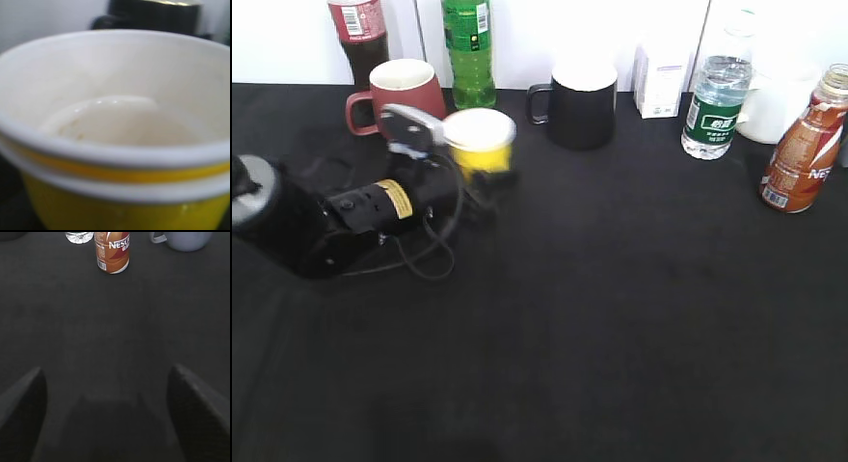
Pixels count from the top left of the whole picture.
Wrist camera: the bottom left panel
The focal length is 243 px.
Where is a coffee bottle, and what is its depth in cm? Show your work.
Position in the image: (112, 247)
Edges: (95, 248), (128, 248)
Span in pixels = 128 - 95 = 33 px
Physical span ≈ 5.1 cm
Distance = focal length × physical span / span in pixels = 243 × 5.1 / 33 = 37.6 cm
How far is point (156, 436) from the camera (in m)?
0.243
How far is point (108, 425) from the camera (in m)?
0.253
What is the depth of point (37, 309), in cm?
35.9
